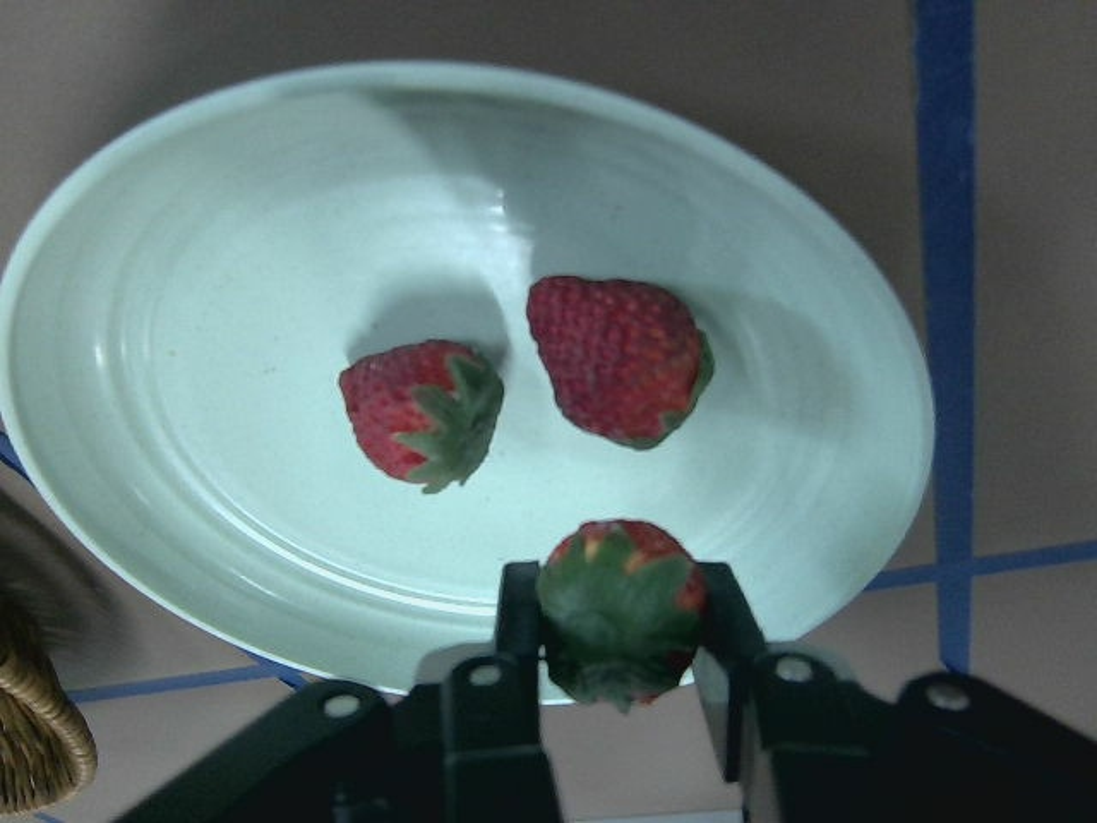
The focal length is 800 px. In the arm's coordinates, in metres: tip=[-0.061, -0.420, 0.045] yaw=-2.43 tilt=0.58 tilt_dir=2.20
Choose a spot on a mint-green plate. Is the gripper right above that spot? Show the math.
Mint-green plate: at (191, 258)
Where the gripper would land: (619, 604)
Offset right in the picture ≈ -0.082 m
Offset up in the picture ≈ 0.056 m
Picture right, in the arm's axes = (cos(yaw), sin(yaw)) = (cos(-2.43), sin(-2.43)) = (-0.757, -0.653)
Picture up, in the arm's axes = (-sin(yaw), cos(yaw)) = (0.653, -0.757)
Move = offset right × picture right + offset up × picture up = -0.082 × (-0.757, -0.653) + 0.056 × (0.653, -0.757) = (0.099, 0.011) m
New position = tip + move = (-0.061, -0.420) + (0.099, 0.011) = (0.038, -0.409) m
Distance to move = √(0.099² + 0.011²) = 0.100 m
Lined up (within 0.02 m)? 0.100 ≥ 0.02, so no
